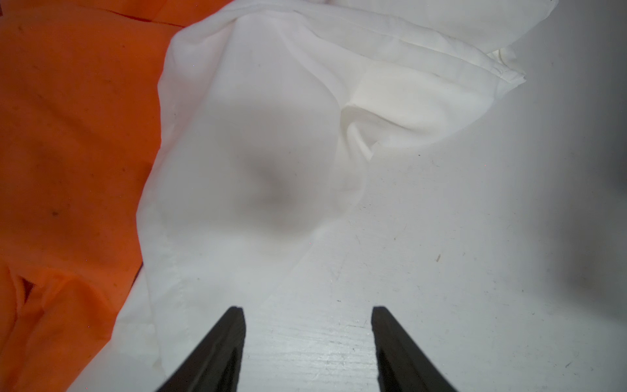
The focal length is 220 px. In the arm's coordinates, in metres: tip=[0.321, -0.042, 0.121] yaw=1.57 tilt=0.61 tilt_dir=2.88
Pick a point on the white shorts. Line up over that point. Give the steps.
White shorts: at (254, 136)
Going straight down, the gripper lands at: (290, 267)
Error right in the picture ~ -0.029 m
Error up in the picture ~ 0.093 m
Picture right, in the arm's axes = (cos(yaw), sin(yaw)) = (cos(1.57), sin(1.57)) = (0.001, 1.000)
Picture up, in the arm's axes = (-sin(yaw), cos(yaw)) = (-1.000, 0.001)
Move = error right * picture right + error up * picture up = -0.029 * (0.001, 1.000) + 0.093 * (-1.000, 0.001) = (-0.093, -0.029) m
Target = tip + move = (0.321, -0.042) + (-0.093, -0.029) = (0.228, -0.071) m
Distance to move = sqrt((-0.093)**2 + (-0.029)**2) = 0.097 m
Lined up to begin with (within 0.02 m)? 0.097 >= 0.02, so no
